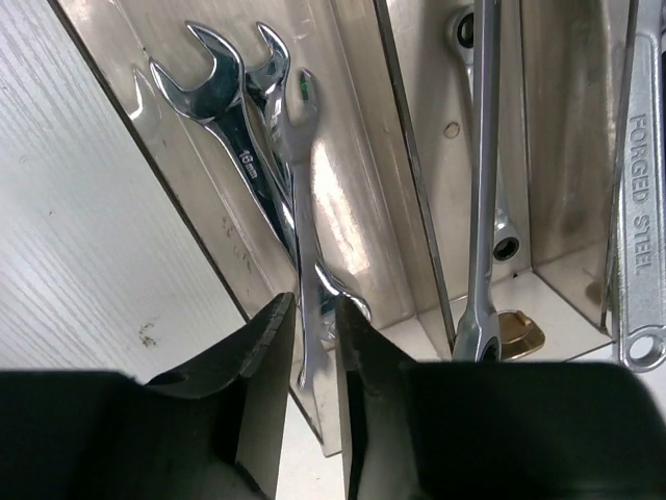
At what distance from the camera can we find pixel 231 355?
88mm

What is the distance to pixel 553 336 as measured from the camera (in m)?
0.22

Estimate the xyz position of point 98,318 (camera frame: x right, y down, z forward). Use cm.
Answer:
(-12.0, 3.2, 21.0)

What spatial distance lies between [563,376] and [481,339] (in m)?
0.16

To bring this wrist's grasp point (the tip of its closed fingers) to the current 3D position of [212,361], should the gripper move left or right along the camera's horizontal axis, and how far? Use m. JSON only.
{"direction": "left", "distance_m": 0.019}

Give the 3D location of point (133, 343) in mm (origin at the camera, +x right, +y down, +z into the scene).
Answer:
(-108, 48, 223)

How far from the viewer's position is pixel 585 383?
0.109 feet

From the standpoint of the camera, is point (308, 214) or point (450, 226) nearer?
point (308, 214)

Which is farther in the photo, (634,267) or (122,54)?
(634,267)

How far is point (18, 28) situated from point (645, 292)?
27.9 centimetres

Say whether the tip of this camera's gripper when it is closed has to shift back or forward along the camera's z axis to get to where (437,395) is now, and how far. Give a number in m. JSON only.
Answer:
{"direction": "back", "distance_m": 0.113}

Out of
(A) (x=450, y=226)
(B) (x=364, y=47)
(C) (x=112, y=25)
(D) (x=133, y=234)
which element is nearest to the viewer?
(C) (x=112, y=25)

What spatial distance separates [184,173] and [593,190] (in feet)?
0.63

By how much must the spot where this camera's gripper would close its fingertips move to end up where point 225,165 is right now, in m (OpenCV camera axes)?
(-0.041, -0.057, 0.031)

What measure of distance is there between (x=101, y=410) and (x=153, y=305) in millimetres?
189

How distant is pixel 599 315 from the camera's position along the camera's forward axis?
0.20 m

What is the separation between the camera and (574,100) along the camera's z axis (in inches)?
7.37

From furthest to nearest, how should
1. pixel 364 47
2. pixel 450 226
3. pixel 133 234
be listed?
pixel 450 226
pixel 133 234
pixel 364 47

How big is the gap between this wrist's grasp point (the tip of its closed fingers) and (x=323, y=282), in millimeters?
70

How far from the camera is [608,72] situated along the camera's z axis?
16.4 centimetres

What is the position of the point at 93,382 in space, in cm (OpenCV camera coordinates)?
(-2.2, 1.2, 3.7)

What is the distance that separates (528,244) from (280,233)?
0.15 metres

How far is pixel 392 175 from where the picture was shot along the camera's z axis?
201mm

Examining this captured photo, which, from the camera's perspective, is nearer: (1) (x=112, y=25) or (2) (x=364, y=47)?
(1) (x=112, y=25)

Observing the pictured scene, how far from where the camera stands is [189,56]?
0.512 feet

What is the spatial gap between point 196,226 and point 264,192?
3.8cm

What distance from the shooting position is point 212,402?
2.42 inches
